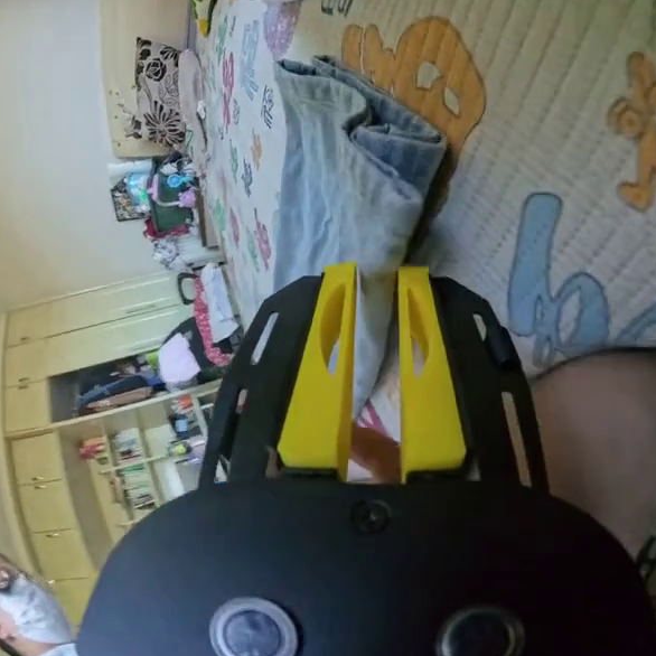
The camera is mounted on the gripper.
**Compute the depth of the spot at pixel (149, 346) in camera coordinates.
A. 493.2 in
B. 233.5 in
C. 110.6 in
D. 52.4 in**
C. 110.6 in

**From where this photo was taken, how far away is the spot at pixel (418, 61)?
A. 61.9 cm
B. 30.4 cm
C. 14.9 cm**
C. 14.9 cm

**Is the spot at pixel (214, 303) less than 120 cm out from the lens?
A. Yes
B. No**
B. No

